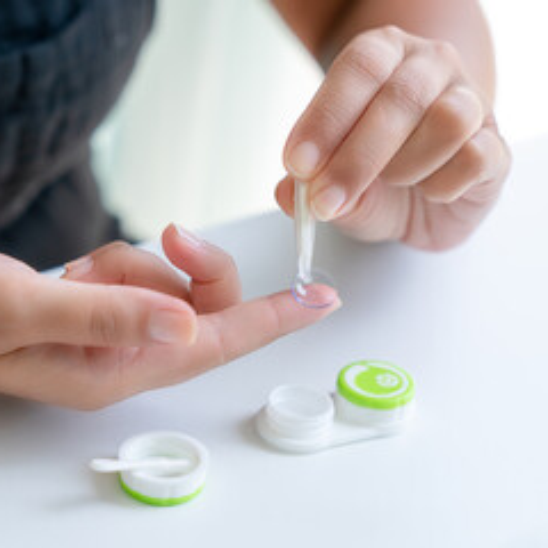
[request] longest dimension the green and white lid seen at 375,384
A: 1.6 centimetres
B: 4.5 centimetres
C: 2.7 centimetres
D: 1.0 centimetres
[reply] C
